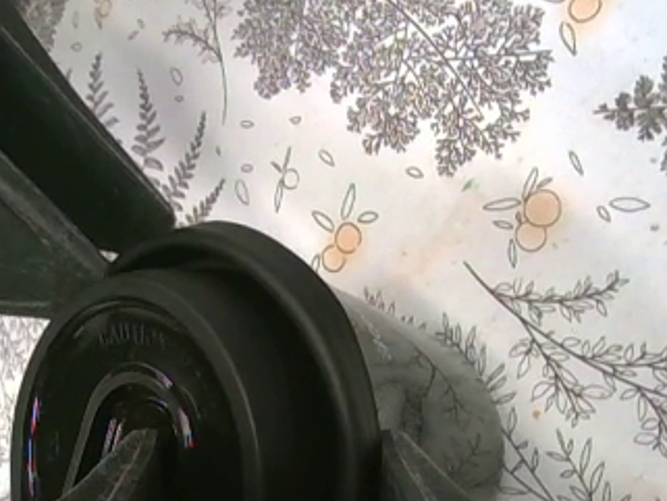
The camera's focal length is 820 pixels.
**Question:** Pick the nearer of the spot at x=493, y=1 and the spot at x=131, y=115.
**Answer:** the spot at x=493, y=1

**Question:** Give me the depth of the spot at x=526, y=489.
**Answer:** 20.9 cm

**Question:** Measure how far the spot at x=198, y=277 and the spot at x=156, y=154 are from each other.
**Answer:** 17.5 cm

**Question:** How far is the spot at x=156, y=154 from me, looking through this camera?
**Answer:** 31.2 cm

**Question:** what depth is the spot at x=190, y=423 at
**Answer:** 13.6 cm

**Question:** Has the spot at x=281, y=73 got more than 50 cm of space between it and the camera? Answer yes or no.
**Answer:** no

